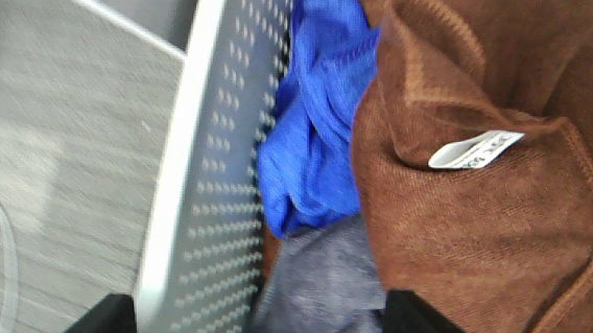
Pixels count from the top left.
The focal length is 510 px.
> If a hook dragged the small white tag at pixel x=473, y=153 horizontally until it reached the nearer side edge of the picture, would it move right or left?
Right
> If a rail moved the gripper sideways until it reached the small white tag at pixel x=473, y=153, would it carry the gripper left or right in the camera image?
Right
